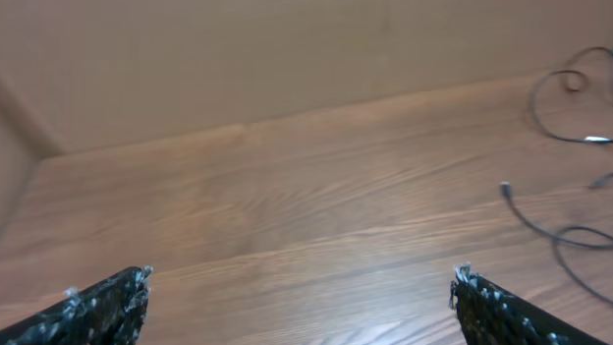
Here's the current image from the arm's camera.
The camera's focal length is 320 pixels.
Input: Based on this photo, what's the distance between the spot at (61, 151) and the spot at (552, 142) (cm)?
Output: As the crow flies, the spot at (61, 151) to the spot at (552, 142) is 115 cm.
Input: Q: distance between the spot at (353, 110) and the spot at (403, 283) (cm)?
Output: The distance from the spot at (353, 110) to the spot at (403, 283) is 45 cm.
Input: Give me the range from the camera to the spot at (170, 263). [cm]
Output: Measured from the camera, the spot at (170, 263) is 56 cm away.
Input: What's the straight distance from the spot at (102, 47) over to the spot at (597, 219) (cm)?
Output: The Euclidean distance from the spot at (102, 47) to the spot at (597, 219) measures 99 cm.
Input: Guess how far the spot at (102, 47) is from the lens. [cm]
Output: The distance between the lens and the spot at (102, 47) is 64 cm.
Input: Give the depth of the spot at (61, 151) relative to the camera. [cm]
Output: From the lens, the spot at (61, 151) is about 79 cm away.
